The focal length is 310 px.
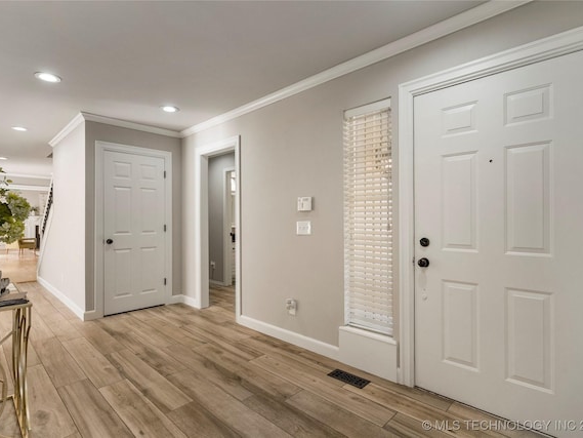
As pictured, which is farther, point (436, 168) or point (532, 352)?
point (436, 168)

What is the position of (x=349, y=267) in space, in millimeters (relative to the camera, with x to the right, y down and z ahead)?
(486, 404, 2658)

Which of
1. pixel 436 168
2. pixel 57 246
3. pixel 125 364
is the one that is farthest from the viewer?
pixel 57 246

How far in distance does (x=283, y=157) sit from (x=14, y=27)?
217 cm

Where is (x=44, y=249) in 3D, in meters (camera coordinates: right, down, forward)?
(-4.45, 0.55, 5.52)

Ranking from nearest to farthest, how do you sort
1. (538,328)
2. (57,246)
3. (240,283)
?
(538,328) → (240,283) → (57,246)

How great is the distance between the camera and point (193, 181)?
14.4ft

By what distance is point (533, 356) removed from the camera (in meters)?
1.82

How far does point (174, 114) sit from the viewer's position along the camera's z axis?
3796mm

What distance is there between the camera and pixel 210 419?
190cm

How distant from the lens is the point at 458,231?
2.09m

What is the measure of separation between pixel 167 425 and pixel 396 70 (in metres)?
2.81

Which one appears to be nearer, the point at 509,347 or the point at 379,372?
the point at 509,347

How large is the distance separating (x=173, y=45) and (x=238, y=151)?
58.4 inches

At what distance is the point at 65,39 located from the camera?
2.16 metres

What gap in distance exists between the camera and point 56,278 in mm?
4776

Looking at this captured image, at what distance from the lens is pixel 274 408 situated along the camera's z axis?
2.02 metres

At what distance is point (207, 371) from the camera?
249 centimetres

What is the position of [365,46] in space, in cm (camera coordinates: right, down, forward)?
(55, -129, 237)

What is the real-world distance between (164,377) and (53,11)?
8.43 feet

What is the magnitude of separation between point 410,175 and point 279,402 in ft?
5.88

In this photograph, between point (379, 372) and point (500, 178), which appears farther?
point (379, 372)

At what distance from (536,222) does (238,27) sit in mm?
2173
